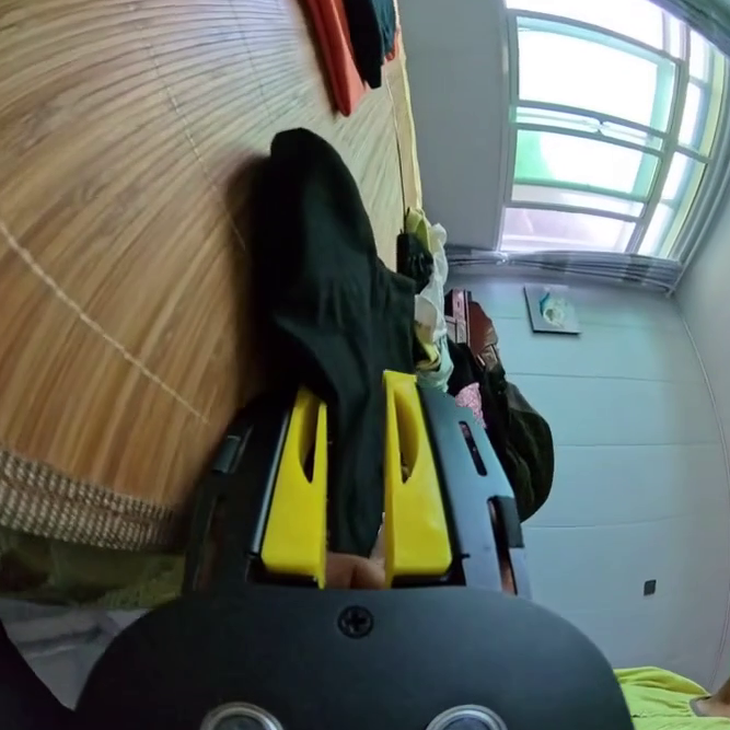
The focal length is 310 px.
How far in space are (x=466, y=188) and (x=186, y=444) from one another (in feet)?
8.075

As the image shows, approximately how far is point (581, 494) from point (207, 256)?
2.301 meters

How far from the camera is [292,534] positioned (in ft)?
0.210

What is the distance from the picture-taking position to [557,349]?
2184 millimetres

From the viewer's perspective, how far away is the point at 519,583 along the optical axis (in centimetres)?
5.5

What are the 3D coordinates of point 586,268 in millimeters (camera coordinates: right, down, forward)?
(1958, -869, 2277)

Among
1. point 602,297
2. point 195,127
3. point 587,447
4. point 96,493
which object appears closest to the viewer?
point 96,493

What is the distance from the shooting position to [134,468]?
62 mm

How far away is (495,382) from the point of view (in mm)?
964

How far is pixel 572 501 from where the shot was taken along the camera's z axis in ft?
5.313

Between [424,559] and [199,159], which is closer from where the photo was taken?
[424,559]

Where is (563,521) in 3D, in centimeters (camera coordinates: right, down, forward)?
(126.8, 96.7, 157.2)

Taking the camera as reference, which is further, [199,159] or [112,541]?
[199,159]

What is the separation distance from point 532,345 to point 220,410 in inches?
100.75

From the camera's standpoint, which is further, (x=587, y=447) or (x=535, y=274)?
(x=535, y=274)

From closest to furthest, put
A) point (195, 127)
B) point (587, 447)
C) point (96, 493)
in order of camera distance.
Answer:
point (96, 493) < point (195, 127) < point (587, 447)

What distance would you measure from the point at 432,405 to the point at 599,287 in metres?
3.218

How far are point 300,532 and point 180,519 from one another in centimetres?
4.4

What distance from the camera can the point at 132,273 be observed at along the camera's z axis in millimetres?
63

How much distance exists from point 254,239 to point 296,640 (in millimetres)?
134

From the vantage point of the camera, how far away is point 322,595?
0.047 m

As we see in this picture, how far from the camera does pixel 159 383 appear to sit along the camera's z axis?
2.88 inches

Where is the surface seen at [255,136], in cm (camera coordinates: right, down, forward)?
(-4.7, -10.3, 11.2)
